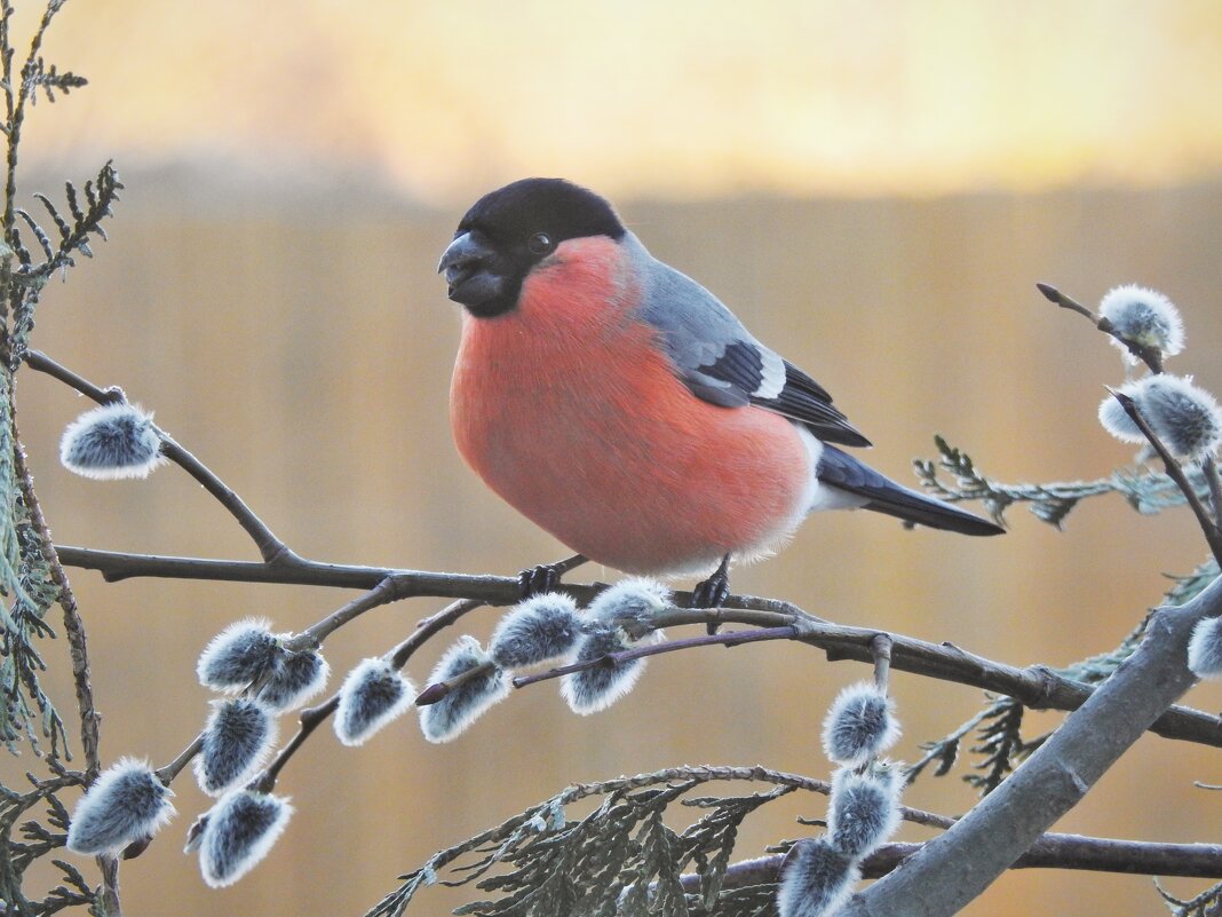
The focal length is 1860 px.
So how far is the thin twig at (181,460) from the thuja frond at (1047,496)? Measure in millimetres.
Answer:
roughly 219 millimetres
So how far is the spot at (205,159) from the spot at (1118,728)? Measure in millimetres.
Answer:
roughly 417 millimetres
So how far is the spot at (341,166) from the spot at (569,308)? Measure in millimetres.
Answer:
roughly 193 millimetres
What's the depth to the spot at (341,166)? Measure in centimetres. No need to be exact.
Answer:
roughly 67 centimetres
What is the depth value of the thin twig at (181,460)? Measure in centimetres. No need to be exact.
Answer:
roughly 40 centimetres
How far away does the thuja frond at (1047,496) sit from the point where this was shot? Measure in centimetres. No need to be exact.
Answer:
roughly 48 centimetres
